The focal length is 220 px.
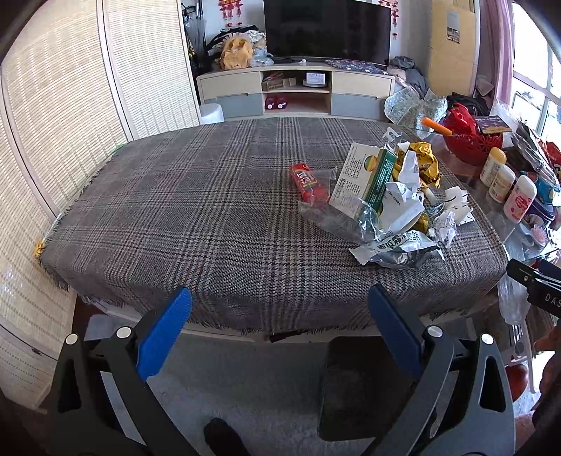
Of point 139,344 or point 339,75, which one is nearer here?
point 139,344

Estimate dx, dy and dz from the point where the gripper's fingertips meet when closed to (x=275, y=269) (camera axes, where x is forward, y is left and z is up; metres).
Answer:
(0.117, 0.007, -0.015)

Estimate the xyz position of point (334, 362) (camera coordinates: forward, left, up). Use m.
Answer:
(0.297, -0.087, -0.225)

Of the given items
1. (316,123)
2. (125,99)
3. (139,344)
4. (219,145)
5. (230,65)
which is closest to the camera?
(139,344)

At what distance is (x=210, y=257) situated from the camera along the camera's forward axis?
0.859ft

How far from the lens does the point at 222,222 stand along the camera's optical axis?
30.3 cm

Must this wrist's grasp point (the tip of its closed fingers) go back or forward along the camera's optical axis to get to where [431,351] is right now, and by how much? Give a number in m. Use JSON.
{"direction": "back", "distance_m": 0.077}

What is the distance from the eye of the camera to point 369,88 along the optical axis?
1.254 metres

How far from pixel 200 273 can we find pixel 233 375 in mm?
403

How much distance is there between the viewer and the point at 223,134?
1.732ft

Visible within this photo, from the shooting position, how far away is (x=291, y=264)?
251 mm

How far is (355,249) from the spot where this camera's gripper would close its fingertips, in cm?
15.6

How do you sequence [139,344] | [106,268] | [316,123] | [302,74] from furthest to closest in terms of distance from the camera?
1. [302,74]
2. [316,123]
3. [106,268]
4. [139,344]

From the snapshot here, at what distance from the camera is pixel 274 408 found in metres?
0.401

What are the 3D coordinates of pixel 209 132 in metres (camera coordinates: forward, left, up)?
(0.552, 0.206, 0.269)

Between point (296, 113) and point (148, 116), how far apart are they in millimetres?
1071

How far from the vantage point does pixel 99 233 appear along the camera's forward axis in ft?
0.983

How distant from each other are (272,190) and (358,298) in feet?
0.691

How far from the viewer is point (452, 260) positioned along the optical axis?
233 mm

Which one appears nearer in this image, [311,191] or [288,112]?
[311,191]

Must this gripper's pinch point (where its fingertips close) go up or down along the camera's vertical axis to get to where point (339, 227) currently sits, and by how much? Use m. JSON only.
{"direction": "up", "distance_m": 0.033}

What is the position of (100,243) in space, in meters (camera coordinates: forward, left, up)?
(0.283, 0.320, -0.031)

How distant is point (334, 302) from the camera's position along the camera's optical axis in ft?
0.753

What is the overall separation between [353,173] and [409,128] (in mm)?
474

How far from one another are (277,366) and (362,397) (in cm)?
28.5

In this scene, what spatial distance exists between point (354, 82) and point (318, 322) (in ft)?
5.174
